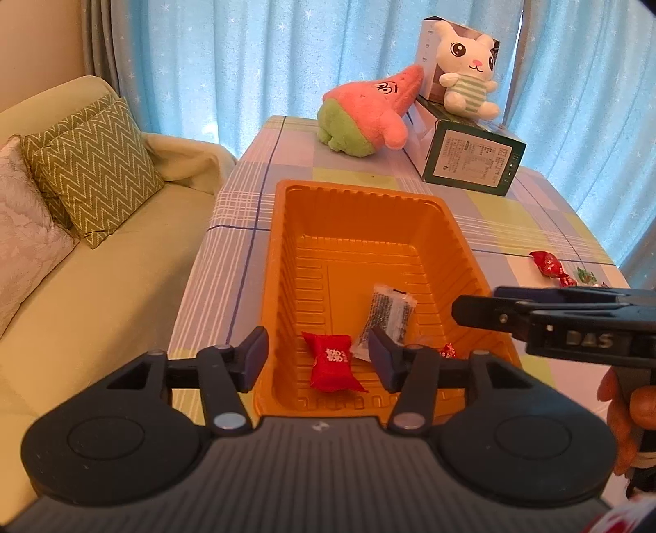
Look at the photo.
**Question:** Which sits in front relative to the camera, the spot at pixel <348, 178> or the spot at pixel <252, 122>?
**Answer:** the spot at pixel <348, 178>

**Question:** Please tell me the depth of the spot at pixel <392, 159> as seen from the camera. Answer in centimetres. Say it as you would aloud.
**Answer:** fifty-eight centimetres

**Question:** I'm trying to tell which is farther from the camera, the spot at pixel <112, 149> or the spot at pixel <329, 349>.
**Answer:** the spot at pixel <112, 149>

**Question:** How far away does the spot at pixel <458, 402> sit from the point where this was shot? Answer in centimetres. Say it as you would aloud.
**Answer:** twenty-three centimetres

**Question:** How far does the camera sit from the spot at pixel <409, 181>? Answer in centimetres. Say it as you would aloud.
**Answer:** fifty-three centimetres

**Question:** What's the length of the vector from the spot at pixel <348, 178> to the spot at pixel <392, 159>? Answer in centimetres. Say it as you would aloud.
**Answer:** fourteen centimetres

